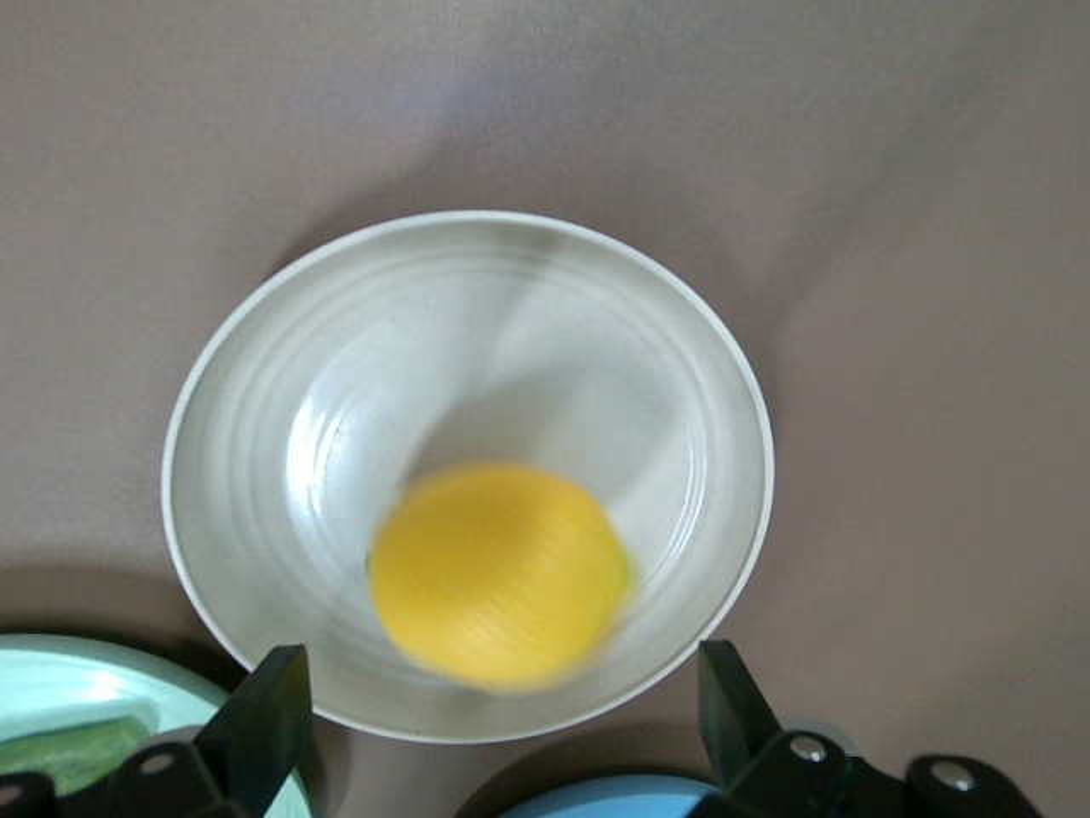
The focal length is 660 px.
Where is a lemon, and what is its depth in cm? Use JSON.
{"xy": [498, 563], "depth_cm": 19.7}
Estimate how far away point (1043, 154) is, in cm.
22.0
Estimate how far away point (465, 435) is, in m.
0.225
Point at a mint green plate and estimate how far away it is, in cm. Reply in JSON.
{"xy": [62, 682], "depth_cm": 24.3}
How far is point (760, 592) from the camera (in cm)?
28.1
